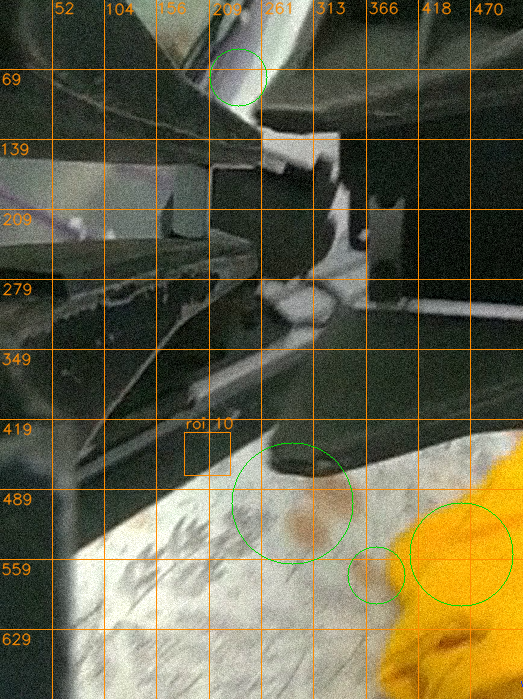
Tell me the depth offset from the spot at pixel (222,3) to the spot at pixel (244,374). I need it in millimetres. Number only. -240
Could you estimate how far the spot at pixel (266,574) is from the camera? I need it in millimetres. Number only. 510
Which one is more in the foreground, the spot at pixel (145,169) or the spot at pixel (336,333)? spot at pixel (336,333)
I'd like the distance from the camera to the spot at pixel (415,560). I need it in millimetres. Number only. 534
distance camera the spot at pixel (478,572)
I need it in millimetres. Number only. 490
